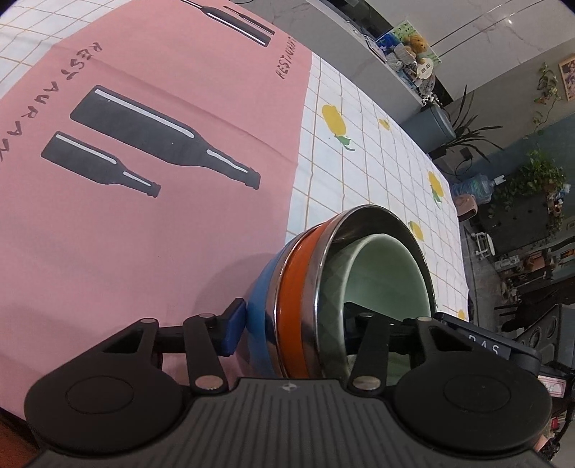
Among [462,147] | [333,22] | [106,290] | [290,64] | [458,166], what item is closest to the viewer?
[106,290]

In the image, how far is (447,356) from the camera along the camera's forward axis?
6.3 centimetres

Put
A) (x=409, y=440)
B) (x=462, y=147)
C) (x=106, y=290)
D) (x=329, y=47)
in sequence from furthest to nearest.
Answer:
(x=462, y=147)
(x=329, y=47)
(x=106, y=290)
(x=409, y=440)

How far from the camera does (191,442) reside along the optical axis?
39 millimetres

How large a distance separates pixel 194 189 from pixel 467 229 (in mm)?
2601

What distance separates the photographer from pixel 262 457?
0.123ft

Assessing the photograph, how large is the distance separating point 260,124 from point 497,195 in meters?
2.706

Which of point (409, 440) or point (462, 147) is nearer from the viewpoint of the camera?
point (409, 440)

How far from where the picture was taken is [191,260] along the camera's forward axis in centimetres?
16.9

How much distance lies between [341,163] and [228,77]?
167 millimetres

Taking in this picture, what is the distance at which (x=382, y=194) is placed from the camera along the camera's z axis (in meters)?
0.358

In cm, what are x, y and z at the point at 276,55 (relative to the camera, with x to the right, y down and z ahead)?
(-1.6, -26.4, 31.5)

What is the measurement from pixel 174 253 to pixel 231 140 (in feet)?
0.373

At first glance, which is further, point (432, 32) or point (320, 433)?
point (432, 32)

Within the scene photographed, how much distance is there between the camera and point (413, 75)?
1280mm

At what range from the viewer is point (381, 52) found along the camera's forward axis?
1.209 metres

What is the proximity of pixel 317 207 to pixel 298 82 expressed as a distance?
19.4cm

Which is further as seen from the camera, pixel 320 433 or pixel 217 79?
pixel 217 79

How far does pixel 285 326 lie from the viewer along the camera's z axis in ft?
0.356

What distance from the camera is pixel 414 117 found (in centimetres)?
136.4

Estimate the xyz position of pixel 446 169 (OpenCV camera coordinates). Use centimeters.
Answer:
(144.9, -65.9, 208.5)

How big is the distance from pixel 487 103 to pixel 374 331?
85.18 inches

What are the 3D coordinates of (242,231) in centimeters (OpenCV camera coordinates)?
(-3.5, -0.7, 20.1)
